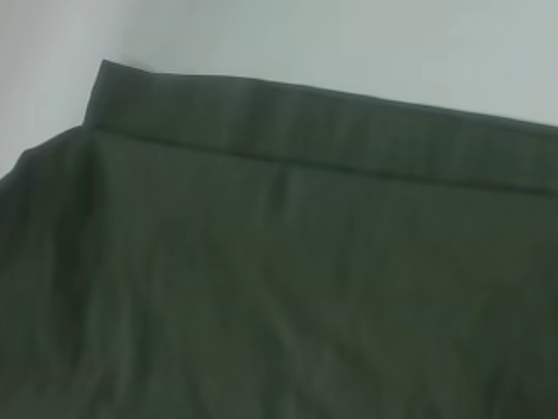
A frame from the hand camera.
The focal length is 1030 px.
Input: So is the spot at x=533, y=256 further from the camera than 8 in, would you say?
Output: Yes.
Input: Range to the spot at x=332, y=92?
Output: Roughly 436 mm.
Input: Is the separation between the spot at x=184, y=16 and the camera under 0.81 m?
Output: Yes.
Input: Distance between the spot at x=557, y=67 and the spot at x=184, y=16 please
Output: Roughly 253 mm.
